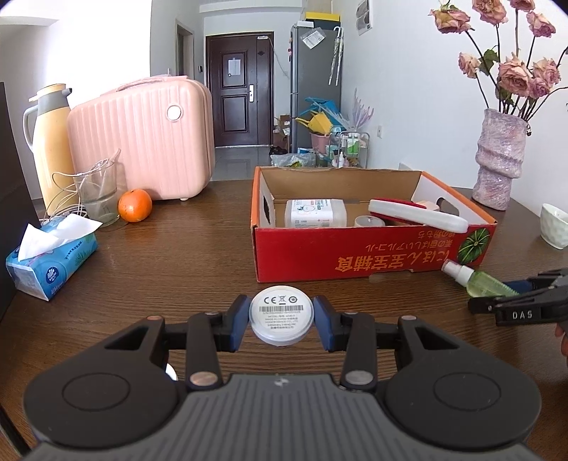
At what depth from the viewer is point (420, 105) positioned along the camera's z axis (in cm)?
115.2

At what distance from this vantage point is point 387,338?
93mm

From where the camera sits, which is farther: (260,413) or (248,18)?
(248,18)

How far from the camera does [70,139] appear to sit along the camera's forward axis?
38.2cm

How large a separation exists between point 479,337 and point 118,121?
623 millimetres

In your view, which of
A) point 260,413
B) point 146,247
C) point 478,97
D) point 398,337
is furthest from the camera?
point 478,97

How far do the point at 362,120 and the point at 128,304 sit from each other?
2.26 m

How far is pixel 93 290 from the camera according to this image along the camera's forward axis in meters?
0.27

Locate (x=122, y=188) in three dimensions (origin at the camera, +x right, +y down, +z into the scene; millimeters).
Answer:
(-310, -93, 443)

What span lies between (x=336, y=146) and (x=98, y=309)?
207.7cm

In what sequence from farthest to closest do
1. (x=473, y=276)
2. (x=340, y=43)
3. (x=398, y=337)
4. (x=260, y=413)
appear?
(x=340, y=43)
(x=473, y=276)
(x=398, y=337)
(x=260, y=413)

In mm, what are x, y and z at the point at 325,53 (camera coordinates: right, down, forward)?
(469, -2017, 2396)

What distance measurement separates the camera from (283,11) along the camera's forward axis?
324.5 cm

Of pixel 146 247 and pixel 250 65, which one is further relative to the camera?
pixel 250 65

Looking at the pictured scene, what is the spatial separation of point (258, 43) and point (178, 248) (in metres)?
4.66

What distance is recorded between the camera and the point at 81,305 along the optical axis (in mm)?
241

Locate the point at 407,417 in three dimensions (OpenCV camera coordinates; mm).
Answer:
(27, 39, 43)

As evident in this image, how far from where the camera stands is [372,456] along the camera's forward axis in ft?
0.11

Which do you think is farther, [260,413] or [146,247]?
[146,247]

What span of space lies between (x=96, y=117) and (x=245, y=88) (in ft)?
14.32

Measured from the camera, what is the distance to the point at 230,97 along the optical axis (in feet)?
13.49

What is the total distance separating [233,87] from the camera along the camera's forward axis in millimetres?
4027

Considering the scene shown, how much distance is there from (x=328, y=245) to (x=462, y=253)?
19.3cm
